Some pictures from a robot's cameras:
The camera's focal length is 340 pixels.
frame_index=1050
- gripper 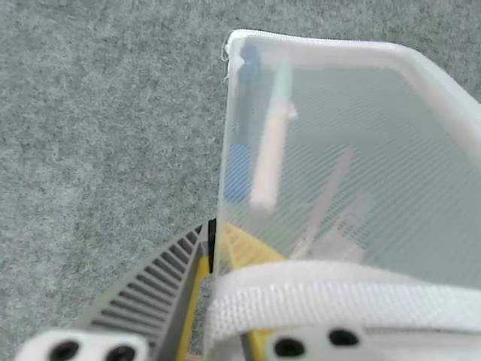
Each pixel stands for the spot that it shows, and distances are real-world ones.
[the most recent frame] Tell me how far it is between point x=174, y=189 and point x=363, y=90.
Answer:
~5.3 inches
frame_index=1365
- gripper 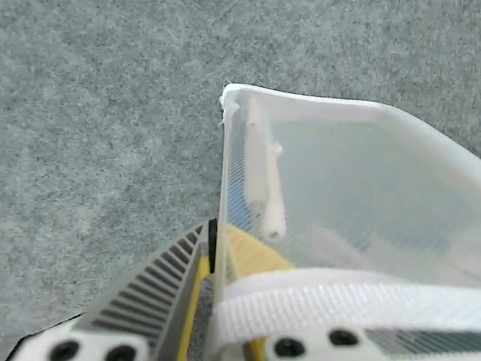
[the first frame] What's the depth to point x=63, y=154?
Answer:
Point x=63, y=154 sits about 8.9 inches away.
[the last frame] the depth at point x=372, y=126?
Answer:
Somewhere near 8.4 inches.
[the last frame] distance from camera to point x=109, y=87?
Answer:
Somewhere near 9.3 inches.
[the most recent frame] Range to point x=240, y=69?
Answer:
Its depth is about 9.6 inches.
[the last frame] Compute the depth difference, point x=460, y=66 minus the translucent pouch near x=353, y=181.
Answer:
Around 2.7 inches deeper.
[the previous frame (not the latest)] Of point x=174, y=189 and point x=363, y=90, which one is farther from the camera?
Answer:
Point x=174, y=189 lies farther out.
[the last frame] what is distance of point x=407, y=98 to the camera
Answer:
It's about 10.5 inches away.
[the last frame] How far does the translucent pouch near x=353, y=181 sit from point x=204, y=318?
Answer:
I get 5.0 inches.
